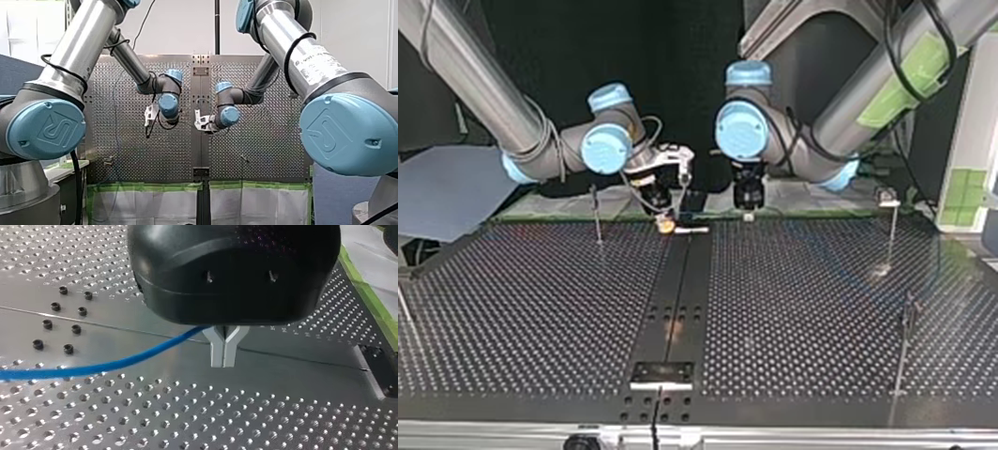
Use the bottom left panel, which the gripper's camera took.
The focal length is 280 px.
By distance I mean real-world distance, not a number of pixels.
distance between the point at <268, 355> and the point at <226, 440>: 15 centimetres
the point at <44, 296>–the point at <290, 357> distance: 33 centimetres
foreground pick, the point at <44, 296> vs the point at <226, 440>: the point at <226, 440>
measured distance the point at <190, 353> to the point at <279, 349>: 14 centimetres
measured depth of the point at <122, 260>: 44 centimetres
nearer the camera, the point at <190, 353> or the point at <279, 349>: the point at <190, 353>
